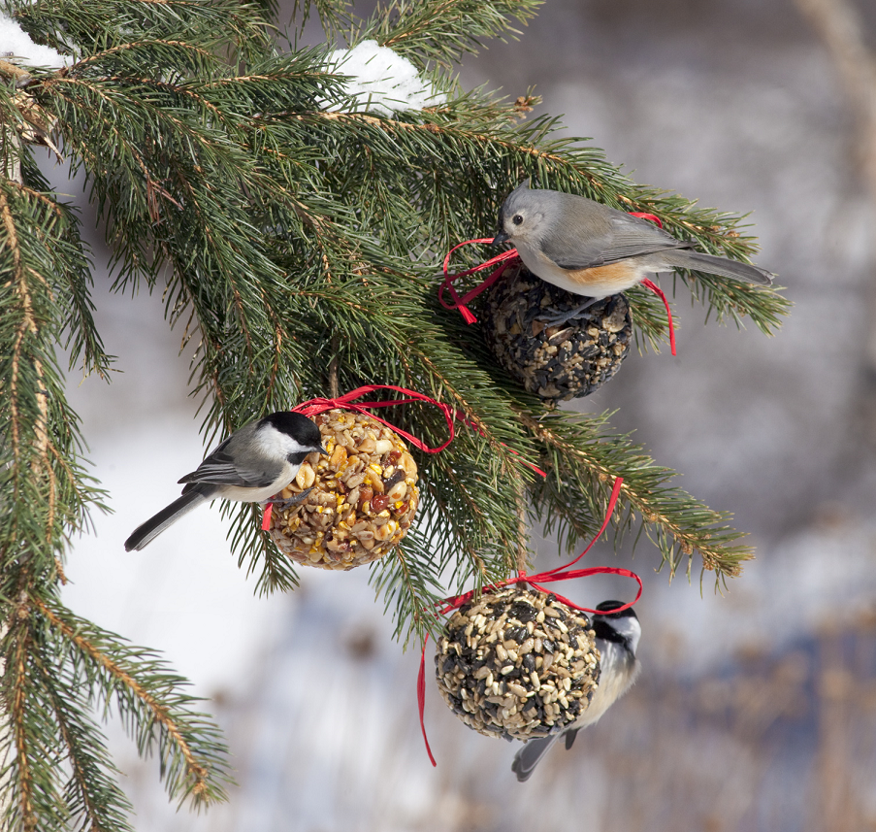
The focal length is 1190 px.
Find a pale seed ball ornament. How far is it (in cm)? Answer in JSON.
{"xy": [351, 483], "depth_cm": 63.4}
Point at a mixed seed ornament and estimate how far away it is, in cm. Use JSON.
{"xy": [520, 651], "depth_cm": 66.0}
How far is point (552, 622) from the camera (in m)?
0.67
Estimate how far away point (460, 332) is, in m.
0.72
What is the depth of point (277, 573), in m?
0.72
